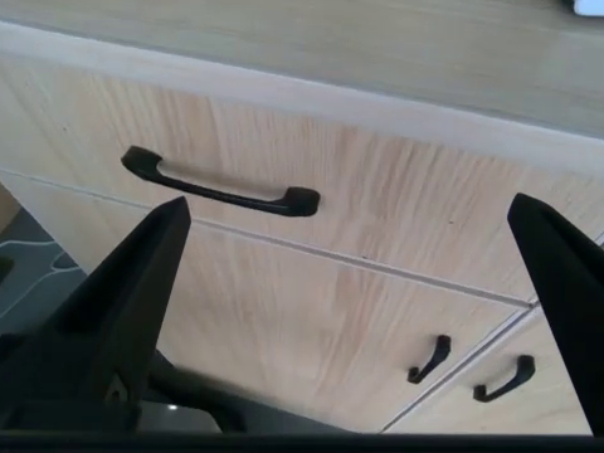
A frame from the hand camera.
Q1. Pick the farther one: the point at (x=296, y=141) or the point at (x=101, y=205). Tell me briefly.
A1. That's the point at (x=101, y=205).

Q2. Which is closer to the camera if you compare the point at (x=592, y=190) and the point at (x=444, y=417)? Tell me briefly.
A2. The point at (x=592, y=190) is the nearer one.

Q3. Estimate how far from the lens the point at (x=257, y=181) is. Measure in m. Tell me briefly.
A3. Depth: 0.298 m.

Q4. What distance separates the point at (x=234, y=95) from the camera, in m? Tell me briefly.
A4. Somewhere near 0.238 m.

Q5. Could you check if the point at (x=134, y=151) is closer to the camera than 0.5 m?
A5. Yes.

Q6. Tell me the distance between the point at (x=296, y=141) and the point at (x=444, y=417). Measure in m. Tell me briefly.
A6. Approximately 0.612 m.

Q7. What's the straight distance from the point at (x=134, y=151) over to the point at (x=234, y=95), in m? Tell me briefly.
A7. Around 0.107 m, point to point.

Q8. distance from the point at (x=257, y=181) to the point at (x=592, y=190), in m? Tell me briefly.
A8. roughly 0.205 m

